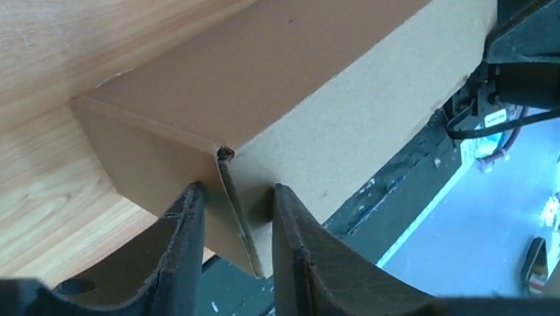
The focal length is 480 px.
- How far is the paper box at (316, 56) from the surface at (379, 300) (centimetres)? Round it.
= 12
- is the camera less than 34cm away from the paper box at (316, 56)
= Yep
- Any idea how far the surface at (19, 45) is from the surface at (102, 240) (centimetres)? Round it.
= 9
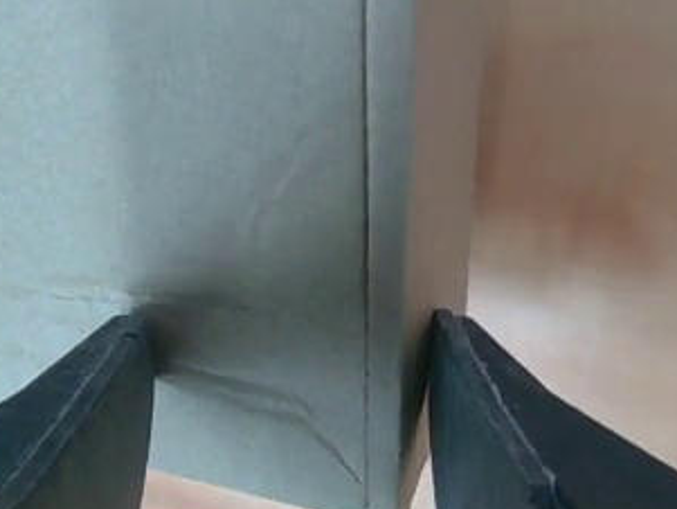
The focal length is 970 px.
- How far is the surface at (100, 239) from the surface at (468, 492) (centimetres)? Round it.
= 6
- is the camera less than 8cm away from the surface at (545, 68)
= Nope
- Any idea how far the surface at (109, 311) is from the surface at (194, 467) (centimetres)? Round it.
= 3
